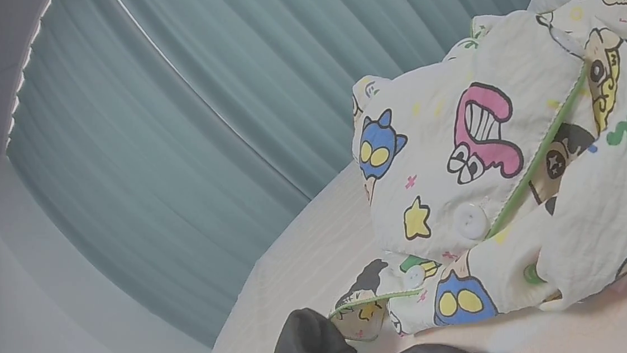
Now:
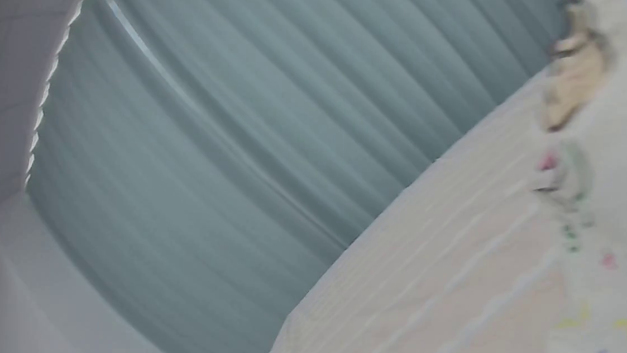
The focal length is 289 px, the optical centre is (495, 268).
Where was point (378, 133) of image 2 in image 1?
[344, 94]
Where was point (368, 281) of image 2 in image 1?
[321, 226]
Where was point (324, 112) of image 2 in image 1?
[294, 73]
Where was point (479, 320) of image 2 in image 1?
[370, 242]
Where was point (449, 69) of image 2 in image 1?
[413, 34]
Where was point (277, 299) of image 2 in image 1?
[248, 249]
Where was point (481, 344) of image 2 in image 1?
[366, 254]
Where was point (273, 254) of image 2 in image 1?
[244, 207]
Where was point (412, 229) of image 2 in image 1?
[357, 184]
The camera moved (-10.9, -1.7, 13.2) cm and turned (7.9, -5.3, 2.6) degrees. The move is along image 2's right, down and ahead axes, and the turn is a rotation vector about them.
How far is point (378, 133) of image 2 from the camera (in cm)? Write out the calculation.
In image 1: (344, 94)
Lens distortion: too large to triangulate
Depth ≈ 115.0 cm
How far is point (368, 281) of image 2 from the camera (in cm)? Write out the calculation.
In image 1: (321, 226)
Lens distortion: too large to triangulate
Depth ≈ 49.5 cm
